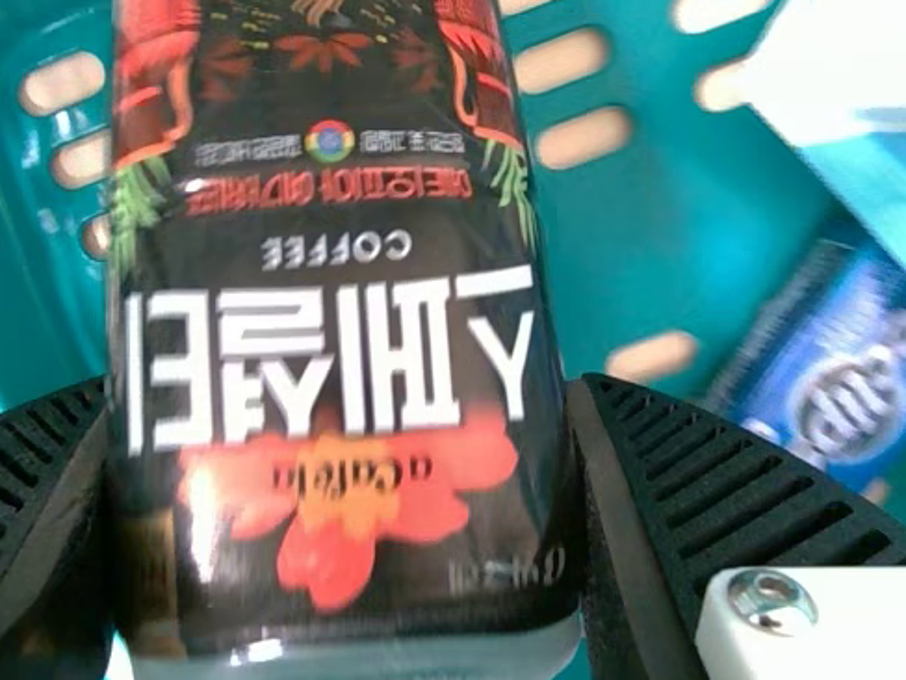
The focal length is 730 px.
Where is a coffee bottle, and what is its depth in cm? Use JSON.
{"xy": [325, 285], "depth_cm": 8.7}
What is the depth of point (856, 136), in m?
0.130
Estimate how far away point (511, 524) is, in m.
0.089
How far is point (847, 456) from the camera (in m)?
0.156
